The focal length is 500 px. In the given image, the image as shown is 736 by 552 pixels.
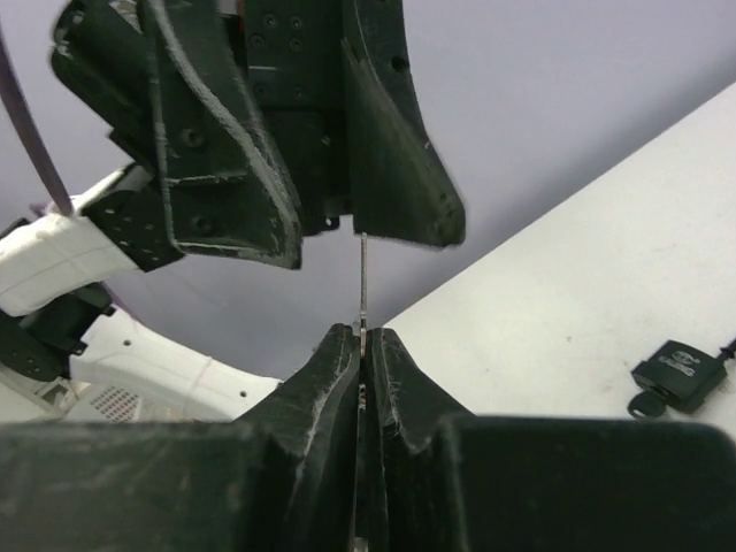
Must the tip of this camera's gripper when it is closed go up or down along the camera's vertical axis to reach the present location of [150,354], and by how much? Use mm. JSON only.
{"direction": "down", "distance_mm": 56}

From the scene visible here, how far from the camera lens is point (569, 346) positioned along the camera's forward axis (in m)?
0.532

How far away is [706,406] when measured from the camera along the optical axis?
405 millimetres

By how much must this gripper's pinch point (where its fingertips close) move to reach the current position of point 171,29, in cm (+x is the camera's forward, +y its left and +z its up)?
(0.7, 6.0, 9.5)

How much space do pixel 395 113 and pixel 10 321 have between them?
1.355 ft

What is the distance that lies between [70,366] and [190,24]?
0.397 meters

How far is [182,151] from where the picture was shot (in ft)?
0.567

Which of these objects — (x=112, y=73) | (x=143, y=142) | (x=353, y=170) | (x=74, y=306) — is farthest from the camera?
(x=74, y=306)

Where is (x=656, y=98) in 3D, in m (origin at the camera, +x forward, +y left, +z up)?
(0.701, -0.411, 0.253)

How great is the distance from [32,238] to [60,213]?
0.042 meters

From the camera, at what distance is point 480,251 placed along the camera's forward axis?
0.788 metres

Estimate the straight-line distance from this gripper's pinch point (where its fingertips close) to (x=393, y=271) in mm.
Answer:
638

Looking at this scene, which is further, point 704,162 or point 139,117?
point 704,162

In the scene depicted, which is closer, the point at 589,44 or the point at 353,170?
the point at 353,170

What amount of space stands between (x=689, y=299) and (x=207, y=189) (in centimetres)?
48.5

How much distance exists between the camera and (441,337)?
2.209ft

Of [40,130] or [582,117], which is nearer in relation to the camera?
[40,130]

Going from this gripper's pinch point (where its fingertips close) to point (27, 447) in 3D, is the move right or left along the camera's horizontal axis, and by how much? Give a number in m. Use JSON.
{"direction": "left", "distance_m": 0.021}

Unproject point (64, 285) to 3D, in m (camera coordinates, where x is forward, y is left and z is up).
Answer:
(0.390, 0.237, -0.008)

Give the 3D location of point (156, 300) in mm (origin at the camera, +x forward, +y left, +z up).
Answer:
(764, 322, -38)

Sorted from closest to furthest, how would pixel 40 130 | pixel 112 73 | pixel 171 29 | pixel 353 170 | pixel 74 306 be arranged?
pixel 171 29 < pixel 353 170 < pixel 112 73 < pixel 74 306 < pixel 40 130

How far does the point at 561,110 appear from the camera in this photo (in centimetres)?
69.6

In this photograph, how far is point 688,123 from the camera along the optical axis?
2.195 ft

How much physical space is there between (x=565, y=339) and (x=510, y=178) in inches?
11.31

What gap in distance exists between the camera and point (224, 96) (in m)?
0.150

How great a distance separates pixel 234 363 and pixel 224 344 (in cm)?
4.3

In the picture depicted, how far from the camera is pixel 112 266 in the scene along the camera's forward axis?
35.4 cm
